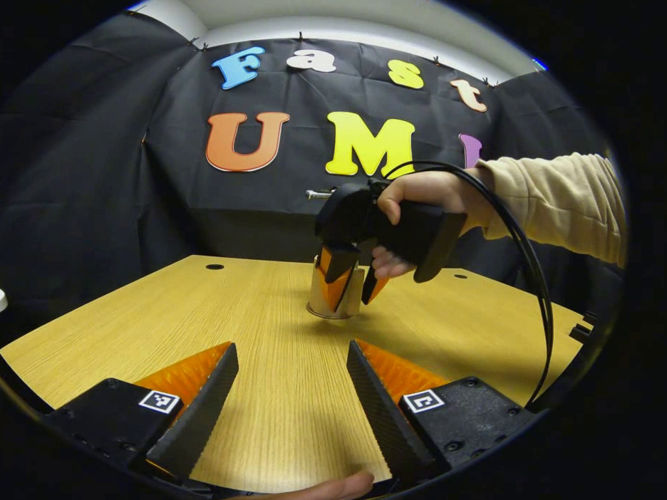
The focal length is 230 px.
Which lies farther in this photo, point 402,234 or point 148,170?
point 148,170

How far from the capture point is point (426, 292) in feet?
1.776

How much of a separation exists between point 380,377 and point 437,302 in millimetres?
428

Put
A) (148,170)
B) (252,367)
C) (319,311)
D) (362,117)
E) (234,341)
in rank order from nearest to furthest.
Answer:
(252,367), (234,341), (319,311), (148,170), (362,117)

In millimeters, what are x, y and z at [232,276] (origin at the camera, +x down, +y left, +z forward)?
(74, 242, 509)

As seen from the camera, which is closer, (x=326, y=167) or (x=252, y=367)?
(x=252, y=367)

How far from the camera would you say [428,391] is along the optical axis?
0.252 ft

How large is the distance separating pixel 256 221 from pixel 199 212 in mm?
199

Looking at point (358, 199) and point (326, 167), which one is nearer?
point (358, 199)

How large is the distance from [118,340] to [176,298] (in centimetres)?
16.8

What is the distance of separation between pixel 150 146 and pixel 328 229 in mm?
794

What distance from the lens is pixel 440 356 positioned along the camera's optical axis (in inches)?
10.21

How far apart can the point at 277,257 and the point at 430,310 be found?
19.67 inches

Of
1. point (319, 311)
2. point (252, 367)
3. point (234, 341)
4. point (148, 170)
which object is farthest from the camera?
point (148, 170)

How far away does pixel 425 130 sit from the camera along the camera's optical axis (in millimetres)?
770

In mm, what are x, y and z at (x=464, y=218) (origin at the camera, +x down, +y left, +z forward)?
(-37, -139, 209)

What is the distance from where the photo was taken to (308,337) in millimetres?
292

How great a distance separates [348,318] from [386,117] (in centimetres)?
82.5

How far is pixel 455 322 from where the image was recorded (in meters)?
0.371

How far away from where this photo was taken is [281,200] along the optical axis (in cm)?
69.3

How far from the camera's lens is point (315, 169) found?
0.707 metres

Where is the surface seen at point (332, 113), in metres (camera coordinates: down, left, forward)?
(-0.564, -0.019, 0.696)

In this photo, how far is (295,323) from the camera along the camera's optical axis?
32.5cm
